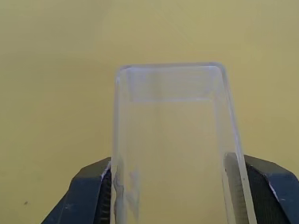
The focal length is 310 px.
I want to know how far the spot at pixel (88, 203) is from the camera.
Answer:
2.6 inches
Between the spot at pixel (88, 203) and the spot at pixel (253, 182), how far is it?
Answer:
1.6 inches
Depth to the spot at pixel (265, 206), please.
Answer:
2.8 inches
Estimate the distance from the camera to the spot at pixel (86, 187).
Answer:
2.8 inches
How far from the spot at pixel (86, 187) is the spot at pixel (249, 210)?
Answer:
1.5 inches
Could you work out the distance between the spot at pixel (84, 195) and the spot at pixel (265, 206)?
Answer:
1.6 inches
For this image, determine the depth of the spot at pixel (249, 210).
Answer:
3.0 inches
